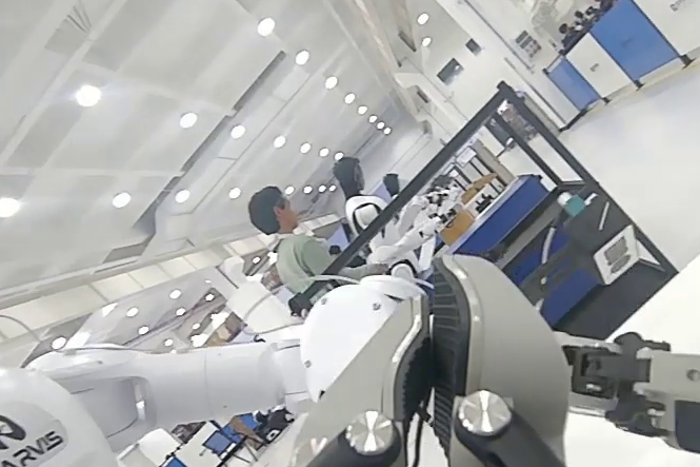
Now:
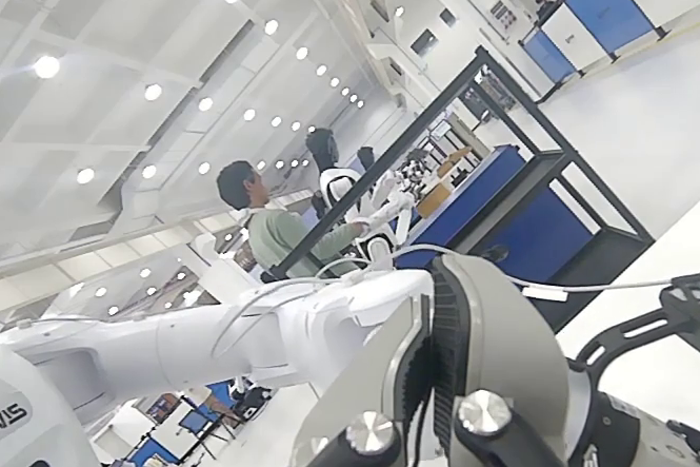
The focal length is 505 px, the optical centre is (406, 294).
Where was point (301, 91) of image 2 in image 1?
[330, 118]
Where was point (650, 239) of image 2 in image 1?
[672, 270]
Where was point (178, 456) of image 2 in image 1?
out of view
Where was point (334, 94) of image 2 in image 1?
[361, 121]
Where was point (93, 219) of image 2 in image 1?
[127, 241]
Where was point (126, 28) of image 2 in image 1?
[163, 60]
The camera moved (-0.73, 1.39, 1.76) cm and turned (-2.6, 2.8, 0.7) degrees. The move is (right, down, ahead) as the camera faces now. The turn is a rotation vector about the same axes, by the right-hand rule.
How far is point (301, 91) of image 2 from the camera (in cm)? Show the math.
Same point in image 1: (330, 118)
Lens distortion: small
Corrected for the turn = (330, 118) rotated by (2.6, -2.8, -0.7) degrees = (301, 91)
Disparity in x = 301 − 301 = 0 px, too small to triangulate
Depth by eye ≈ 622.9 cm
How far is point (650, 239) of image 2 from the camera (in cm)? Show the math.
Same point in image 1: (672, 270)
Lens distortion: small
Corrected for the turn = (672, 270) rotated by (2.6, -2.8, -0.7) degrees = (642, 245)
Disparity in x = 642 − 650 = -8 px, too small to triangulate
Depth by eye ≈ 137.9 cm
